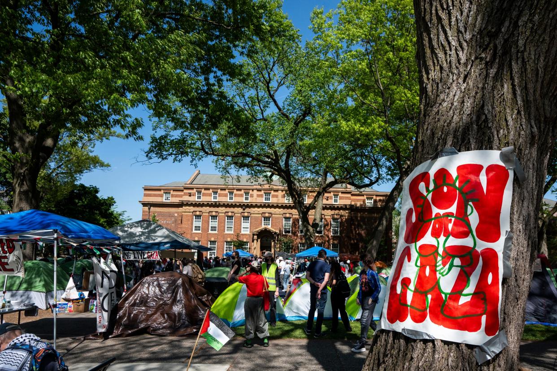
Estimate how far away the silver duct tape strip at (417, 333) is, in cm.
286.7
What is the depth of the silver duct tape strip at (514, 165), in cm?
281.6
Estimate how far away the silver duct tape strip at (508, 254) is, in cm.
277.9
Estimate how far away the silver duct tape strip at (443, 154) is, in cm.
305.3
